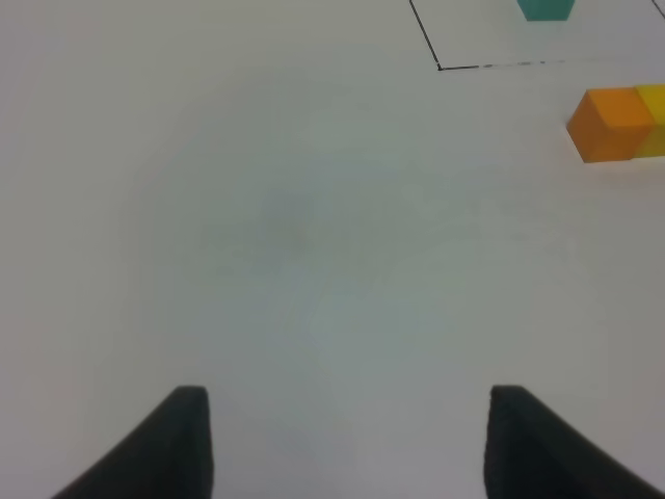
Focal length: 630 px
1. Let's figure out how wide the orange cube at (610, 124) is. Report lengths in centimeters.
6.4
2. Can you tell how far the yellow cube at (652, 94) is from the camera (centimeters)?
46.7
